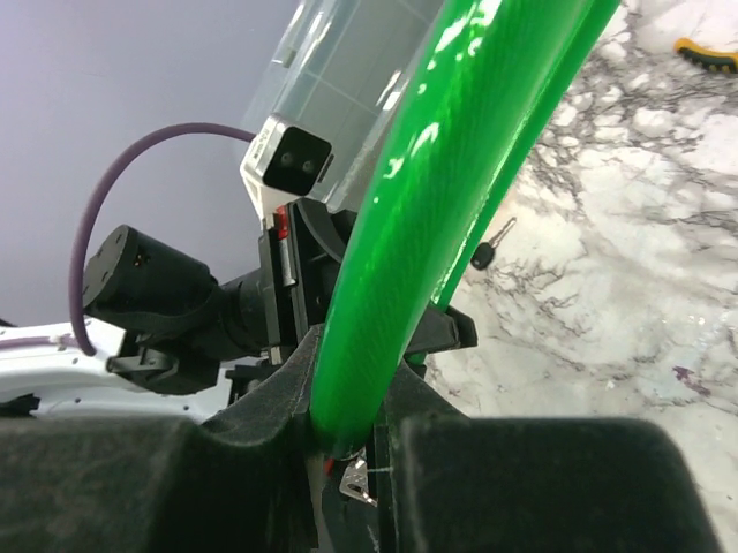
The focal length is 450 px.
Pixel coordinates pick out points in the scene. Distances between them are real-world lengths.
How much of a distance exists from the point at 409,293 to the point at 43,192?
0.722 metres

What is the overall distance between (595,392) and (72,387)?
0.472 m

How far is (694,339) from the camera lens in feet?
0.939

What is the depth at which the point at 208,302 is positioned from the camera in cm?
29.5

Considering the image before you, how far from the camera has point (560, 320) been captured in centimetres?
37.0

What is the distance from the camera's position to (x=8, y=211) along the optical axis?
23.99 inches

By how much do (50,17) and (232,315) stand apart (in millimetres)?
508

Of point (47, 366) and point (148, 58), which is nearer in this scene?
point (47, 366)

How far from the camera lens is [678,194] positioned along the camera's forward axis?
0.325 metres

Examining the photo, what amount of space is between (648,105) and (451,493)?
43.5cm

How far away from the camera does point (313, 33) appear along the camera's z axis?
1.572 ft

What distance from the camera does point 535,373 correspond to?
14.66 inches

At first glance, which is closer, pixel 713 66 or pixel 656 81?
pixel 713 66

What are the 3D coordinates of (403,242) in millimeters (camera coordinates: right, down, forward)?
(4, -5, 64)

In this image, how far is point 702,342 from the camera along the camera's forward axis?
0.282 meters

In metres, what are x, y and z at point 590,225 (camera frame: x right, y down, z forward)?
(0.183, -0.046, 0.376)

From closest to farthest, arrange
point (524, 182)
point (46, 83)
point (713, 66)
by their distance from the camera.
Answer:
1. point (713, 66)
2. point (524, 182)
3. point (46, 83)

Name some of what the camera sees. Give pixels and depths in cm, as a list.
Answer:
- tiny thin metal key (494, 242): 46.1 cm
